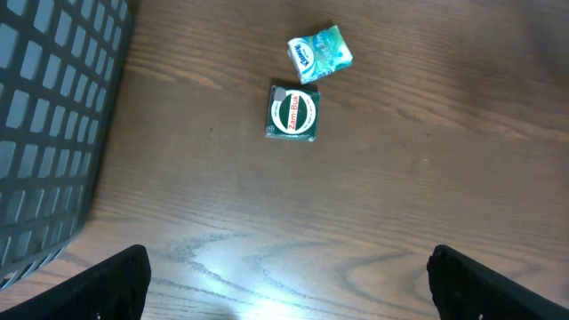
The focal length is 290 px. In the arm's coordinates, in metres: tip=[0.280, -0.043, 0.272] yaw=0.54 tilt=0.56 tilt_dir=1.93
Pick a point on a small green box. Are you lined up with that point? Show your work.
Small green box: pixel (295, 102)
Where the gripper would land: (261, 207)
Offset right in the image: about 0.041 m
Offset up in the image: about 0.132 m
Image right, in the arm's axes = (cos(yaw), sin(yaw)) = (cos(0.54), sin(0.54)) = (0.858, 0.514)
Image up, in the arm's axes = (-sin(yaw), cos(yaw)) = (-0.514, 0.858)
Move = offset right * image right + offset up * image up = 0.041 * (0.858, 0.514) + 0.132 * (-0.514, 0.858) = (-0.033, 0.134) m
Target = tip + move = (0.280, -0.043) + (-0.033, 0.134) = (0.247, 0.091) m
Length of the move = sqrt((-0.033)^2 + 0.134^2) = 0.138 m
Lined up (within 0.02 m)? 0.138 >= 0.02, so no
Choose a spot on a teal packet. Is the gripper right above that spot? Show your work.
Teal packet: pixel (318, 52)
Where the gripper would land: (261, 207)
Offset right in the image: about 0.067 m
Offset up in the image: about 0.193 m
Image right, in the arm's axes = (cos(yaw), sin(yaw)) = (cos(0.54), sin(0.54)) = (0.858, 0.514)
Image up, in the arm's axes = (-sin(yaw), cos(yaw)) = (-0.514, 0.858)
Move = offset right * image right + offset up * image up = 0.067 * (0.858, 0.514) + 0.193 * (-0.514, 0.858) = (-0.042, 0.200) m
Target = tip + move = (0.280, -0.043) + (-0.042, 0.200) = (0.238, 0.157) m
Length of the move = sqrt((-0.042)^2 + 0.200^2) = 0.204 m
Lined up (within 0.02 m)? 0.204 >= 0.02, so no
